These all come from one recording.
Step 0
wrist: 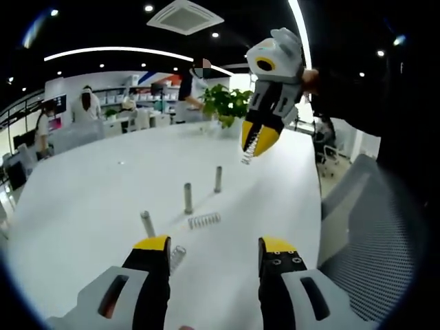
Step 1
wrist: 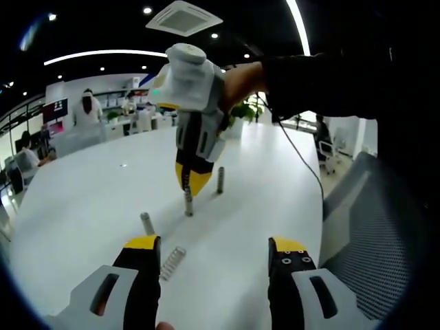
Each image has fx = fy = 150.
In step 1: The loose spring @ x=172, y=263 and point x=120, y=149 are 68.0 cm apart.
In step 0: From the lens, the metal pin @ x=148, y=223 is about 16.3 cm away.
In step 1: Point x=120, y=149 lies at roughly 61.9 cm from the camera.
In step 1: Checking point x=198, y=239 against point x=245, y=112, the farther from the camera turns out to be point x=245, y=112.
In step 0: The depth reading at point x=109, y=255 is 13.7 cm.
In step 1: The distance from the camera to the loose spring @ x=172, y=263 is 15.7 cm.
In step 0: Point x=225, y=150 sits 60.8 cm from the camera.
